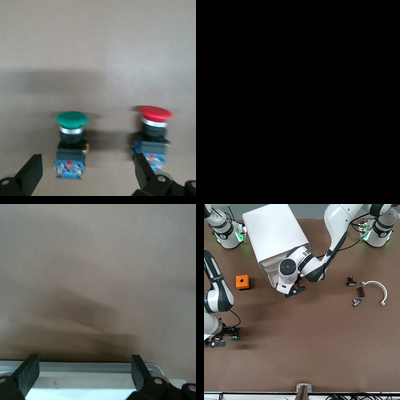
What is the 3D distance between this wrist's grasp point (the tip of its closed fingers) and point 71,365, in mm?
78

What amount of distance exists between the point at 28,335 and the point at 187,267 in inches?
8.87

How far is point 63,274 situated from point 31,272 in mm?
39

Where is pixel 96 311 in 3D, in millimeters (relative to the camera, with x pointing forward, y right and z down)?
(208, -2, 13)

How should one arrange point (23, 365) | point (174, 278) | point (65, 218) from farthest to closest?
point (174, 278)
point (65, 218)
point (23, 365)

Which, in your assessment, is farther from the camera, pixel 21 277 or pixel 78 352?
pixel 78 352

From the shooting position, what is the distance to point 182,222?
165 millimetres

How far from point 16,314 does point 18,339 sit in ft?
0.13

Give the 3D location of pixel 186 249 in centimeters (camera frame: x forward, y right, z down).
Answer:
(17.6, 9.7, -5.8)

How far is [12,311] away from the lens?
0.21m

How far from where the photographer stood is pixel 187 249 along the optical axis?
0.576 feet

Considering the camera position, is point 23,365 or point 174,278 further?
point 174,278

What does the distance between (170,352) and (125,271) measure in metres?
0.14

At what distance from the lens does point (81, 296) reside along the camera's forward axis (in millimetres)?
199

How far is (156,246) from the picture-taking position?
0.574 ft

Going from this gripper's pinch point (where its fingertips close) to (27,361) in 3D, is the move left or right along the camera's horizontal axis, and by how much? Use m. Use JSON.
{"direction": "left", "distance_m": 0.047}

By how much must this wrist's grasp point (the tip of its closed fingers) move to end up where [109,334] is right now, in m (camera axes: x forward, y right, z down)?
(0.059, 0.029, -0.019)

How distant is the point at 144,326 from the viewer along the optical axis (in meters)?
0.22

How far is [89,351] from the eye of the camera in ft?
0.77

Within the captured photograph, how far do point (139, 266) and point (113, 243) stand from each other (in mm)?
40

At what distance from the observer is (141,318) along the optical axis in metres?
0.21

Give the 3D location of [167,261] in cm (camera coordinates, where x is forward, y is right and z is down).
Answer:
(18.1, 7.9, -4.7)

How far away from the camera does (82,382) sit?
18.1 cm

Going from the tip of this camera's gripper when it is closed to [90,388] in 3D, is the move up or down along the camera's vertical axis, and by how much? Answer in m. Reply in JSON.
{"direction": "down", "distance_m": 0.033}

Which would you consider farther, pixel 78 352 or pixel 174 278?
pixel 78 352

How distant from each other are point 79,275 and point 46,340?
110mm

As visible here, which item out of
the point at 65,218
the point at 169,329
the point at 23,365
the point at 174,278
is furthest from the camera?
the point at 169,329
